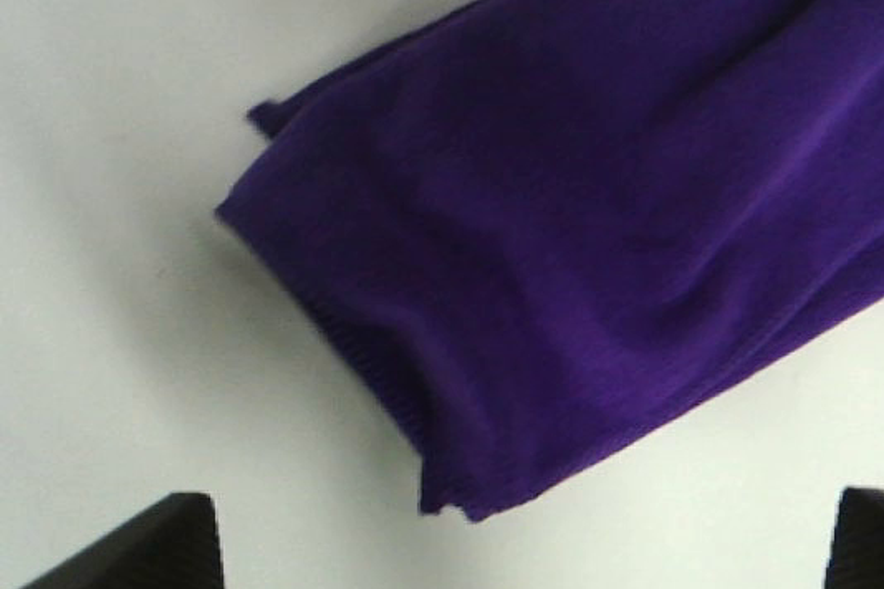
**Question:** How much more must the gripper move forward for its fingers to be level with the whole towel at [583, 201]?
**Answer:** 0.081 m

